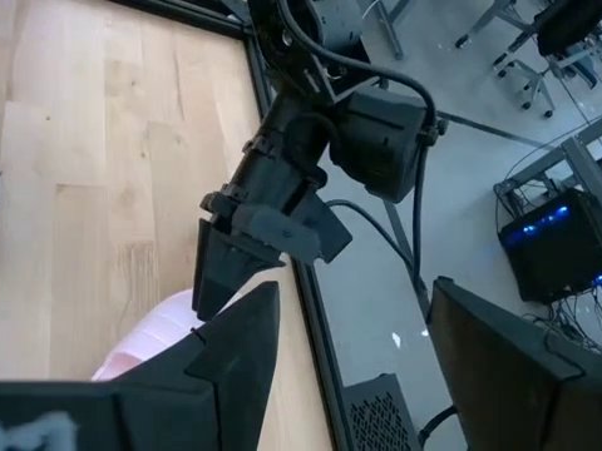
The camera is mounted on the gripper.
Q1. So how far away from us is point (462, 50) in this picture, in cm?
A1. Roughly 351.8 cm from the viewpoint.

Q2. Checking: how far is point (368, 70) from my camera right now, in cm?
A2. Roughly 29.5 cm.

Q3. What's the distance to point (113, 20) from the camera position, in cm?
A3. 56.1 cm from the camera.

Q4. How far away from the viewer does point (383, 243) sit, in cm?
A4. It's 184.6 cm away.

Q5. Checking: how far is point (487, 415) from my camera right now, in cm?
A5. Estimated at 7.5 cm.

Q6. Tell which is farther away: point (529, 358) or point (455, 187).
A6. I think point (455, 187).

